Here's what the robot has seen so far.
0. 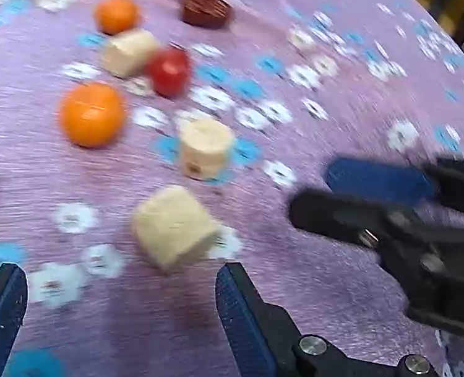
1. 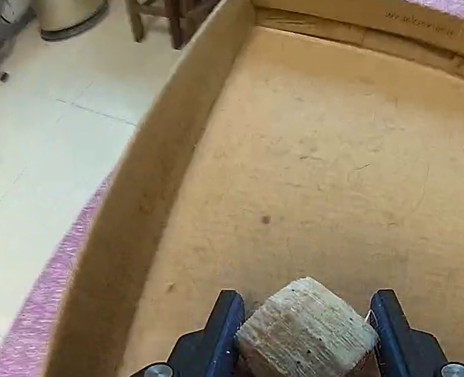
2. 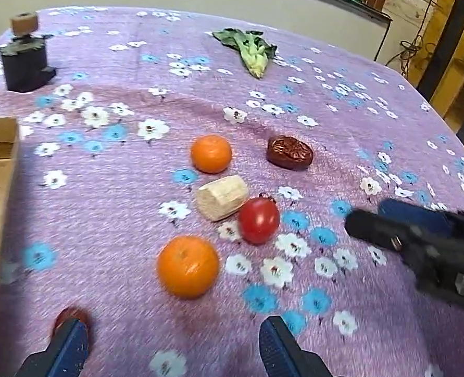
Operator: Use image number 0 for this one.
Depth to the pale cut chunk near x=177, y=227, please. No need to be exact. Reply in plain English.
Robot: The depth of the pale cut chunk near x=177, y=227 is 158 millimeters.
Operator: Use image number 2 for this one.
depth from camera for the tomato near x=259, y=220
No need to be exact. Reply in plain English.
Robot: Looking through the camera, the tomato near x=259, y=220 is about 214 millimeters away.
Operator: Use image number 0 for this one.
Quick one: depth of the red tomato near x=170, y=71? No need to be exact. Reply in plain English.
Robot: The range from the camera to the red tomato near x=170, y=71 is 225 millimeters.
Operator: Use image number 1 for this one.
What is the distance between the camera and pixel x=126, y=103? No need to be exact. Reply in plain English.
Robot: The camera is separated from pixel x=126, y=103 by 1324 millimeters.
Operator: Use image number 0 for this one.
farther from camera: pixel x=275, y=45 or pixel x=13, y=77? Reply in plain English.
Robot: Of pixel x=275, y=45 and pixel x=13, y=77, the camera is farther from pixel x=275, y=45.
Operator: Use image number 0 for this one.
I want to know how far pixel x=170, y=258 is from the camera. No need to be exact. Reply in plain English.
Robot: Pixel x=170, y=258 appears at a camera distance of 155 millimeters.
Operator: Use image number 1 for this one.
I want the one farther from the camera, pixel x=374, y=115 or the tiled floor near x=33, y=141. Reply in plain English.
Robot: Between the tiled floor near x=33, y=141 and pixel x=374, y=115, the one that lies farther from the camera is the tiled floor near x=33, y=141.
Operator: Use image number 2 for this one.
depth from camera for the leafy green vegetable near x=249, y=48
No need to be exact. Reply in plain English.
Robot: In camera coordinates, the leafy green vegetable near x=249, y=48 has a depth of 469 millimeters.
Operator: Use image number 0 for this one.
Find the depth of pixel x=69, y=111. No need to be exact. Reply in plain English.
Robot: Measured from the camera, pixel x=69, y=111 is 180 millimeters away.
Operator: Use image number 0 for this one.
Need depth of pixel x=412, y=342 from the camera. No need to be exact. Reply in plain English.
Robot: The range from the camera to pixel x=412, y=342 is 195 millimeters.
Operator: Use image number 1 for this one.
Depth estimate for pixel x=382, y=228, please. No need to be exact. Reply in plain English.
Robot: The camera sees pixel x=382, y=228 at a depth of 144 millimeters.
